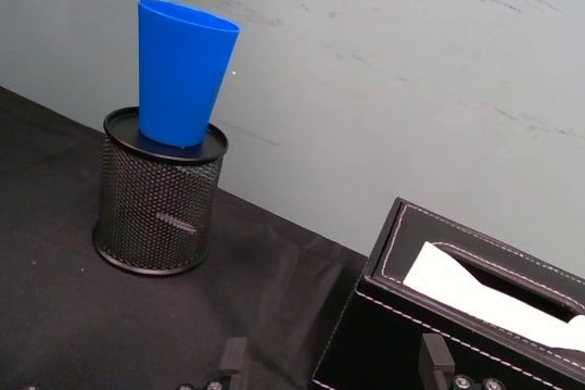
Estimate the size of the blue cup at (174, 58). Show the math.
Actual span ≈ 9.3 cm
Endpoints: (149, 136), (192, 8)
Span in the image = √((192 − 149)² + (136 − 8)²) = 135 px
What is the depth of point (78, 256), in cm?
30.5
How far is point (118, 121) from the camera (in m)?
0.290
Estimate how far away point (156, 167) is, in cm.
26.7
